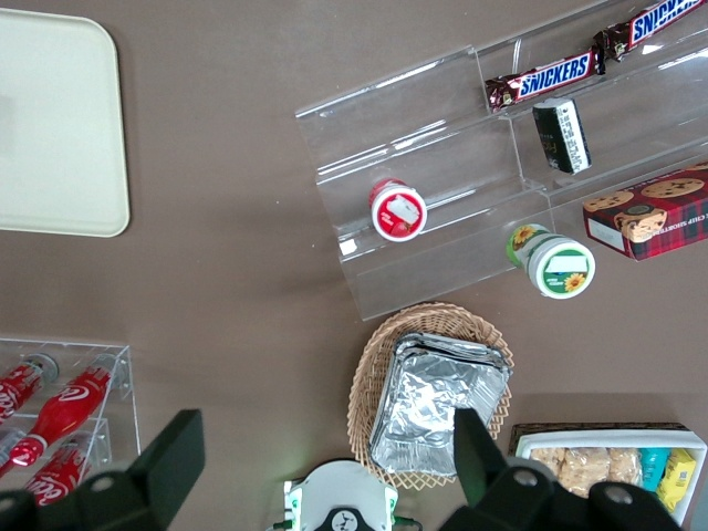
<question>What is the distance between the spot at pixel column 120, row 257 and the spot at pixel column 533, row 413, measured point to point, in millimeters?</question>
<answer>653 mm</answer>
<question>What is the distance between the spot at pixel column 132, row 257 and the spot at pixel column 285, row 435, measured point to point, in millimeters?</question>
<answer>351 mm</answer>
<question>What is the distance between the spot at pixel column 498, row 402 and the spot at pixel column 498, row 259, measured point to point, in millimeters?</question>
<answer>239 mm</answer>
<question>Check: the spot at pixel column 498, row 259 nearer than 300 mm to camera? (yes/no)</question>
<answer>no</answer>
